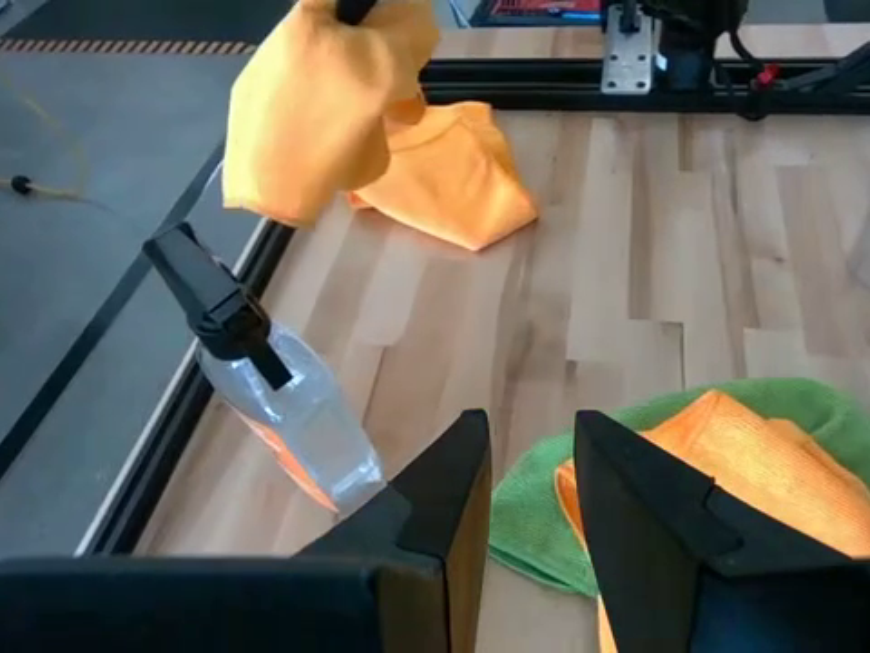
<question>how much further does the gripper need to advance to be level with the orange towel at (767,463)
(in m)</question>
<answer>Close to 0.173 m.</answer>
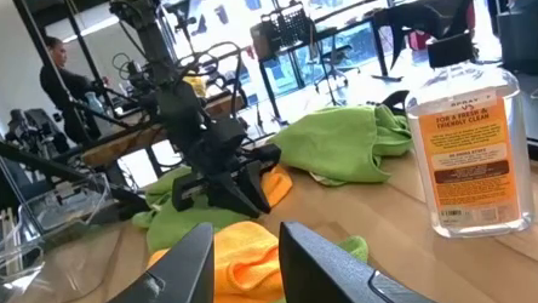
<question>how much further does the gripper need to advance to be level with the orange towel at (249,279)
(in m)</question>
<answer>Close to 0.178 m.</answer>
